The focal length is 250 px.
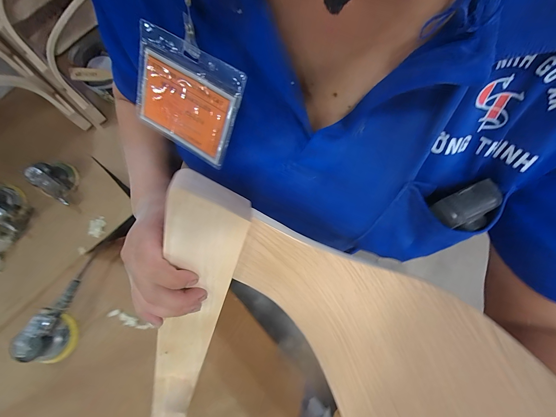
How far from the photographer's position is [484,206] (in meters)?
0.170

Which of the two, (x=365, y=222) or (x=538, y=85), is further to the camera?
(x=365, y=222)

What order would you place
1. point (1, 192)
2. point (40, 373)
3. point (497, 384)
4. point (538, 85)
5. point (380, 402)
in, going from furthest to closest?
1. point (1, 192)
2. point (40, 373)
3. point (380, 402)
4. point (497, 384)
5. point (538, 85)

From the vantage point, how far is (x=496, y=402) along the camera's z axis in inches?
7.02

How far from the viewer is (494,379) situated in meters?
0.183

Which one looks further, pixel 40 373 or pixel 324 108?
pixel 40 373

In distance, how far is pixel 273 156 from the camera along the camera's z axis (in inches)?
8.44

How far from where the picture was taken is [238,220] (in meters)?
0.188

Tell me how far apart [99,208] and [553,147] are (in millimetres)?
915

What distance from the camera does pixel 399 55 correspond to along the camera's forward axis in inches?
6.37

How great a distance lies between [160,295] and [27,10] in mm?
1051

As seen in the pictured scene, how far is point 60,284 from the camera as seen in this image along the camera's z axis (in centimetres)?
66.5

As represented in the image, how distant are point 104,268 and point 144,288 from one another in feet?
1.980

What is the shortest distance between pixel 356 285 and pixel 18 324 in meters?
0.889

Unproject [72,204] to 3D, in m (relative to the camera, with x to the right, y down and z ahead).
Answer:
(-0.621, -0.011, 0.751)

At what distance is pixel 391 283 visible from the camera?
0.758ft

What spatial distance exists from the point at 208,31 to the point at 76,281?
71.1 centimetres

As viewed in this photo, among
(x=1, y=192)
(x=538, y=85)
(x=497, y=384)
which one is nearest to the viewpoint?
(x=538, y=85)

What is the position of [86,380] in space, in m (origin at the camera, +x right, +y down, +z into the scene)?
(-0.484, 0.434, 0.629)

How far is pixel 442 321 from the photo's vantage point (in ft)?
0.691

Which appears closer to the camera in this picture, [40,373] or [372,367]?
[372,367]

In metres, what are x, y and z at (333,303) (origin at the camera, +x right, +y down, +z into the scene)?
(0.055, 0.094, 0.248)

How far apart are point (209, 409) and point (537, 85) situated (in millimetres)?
777
